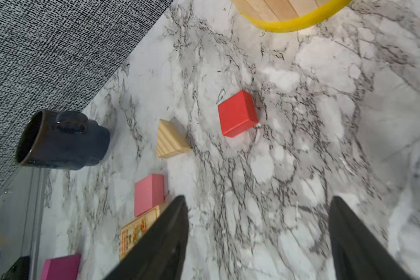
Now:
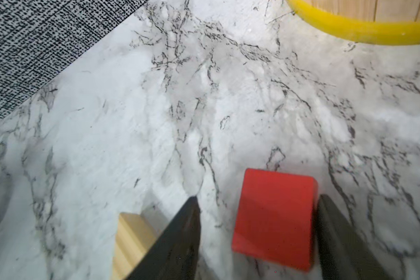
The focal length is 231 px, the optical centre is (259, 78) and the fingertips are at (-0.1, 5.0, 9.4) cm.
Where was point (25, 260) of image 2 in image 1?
[128, 142]
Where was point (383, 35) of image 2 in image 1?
[272, 28]
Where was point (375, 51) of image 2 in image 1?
[272, 36]
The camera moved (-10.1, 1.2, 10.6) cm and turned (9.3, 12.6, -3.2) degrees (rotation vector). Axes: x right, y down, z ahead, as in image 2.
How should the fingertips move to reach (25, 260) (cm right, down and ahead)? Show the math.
Match in image 1: (128, 142)
Lens distortion: small
With the camera's turn undone = (128, 142) rotated by (-9.3, -12.6, 3.2) degrees = (31, 190)
Parallax in y = 190 − 260 = -70 px
Pixels from centre = 190 − 78 = 112 px
Depth = (focal length × move down − pixels from centre × move ahead) ÷ parallax = (231 × 1.2 − 112 × 10.6) ÷ (-70) = (277.2 − 1187.2) ÷ (-70) = -910 ÷ (-70) = 13.0 cm
Right of the camera ≈ -13.1 cm
Down from the camera ≈ 9.7 cm
From the fingertips = (right, down, depth) − fingertips = (-13.1, 9.7, 13.0) − (-0.1, 5.0, 9.4) = (-13.0, 4.7, 3.6) cm
Between the fingers? no
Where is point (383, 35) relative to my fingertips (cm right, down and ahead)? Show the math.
Match in image 1: (272, 28)
Lens distortion: small
With the camera's turn undone = (272, 28) rotated by (-9.3, -12.6, 3.2) degrees = (223, 65)
Parallax in x = 223 − 383 = -160 px
Pixels from centre = 223 − 259 = -36 px
Depth = (focal length × move right − pixels from centre × move ahead) ÷ parallax = (231 × (-10.1) − (-36) × 10.6) ÷ (-160) = (-2333.1 − (-381.6)) ÷ (-160) = -1951.5 ÷ (-160) = 12.2 cm
Right of the camera ≈ 6.6 cm
Down from the camera ≈ -2.1 cm
From the fingertips = (right, down, depth) − fingertips = (6.6, -2.1, 12.2) − (-0.1, 5.0, 9.4) = (6.7, -7.1, 2.8) cm
Between the fingers? no
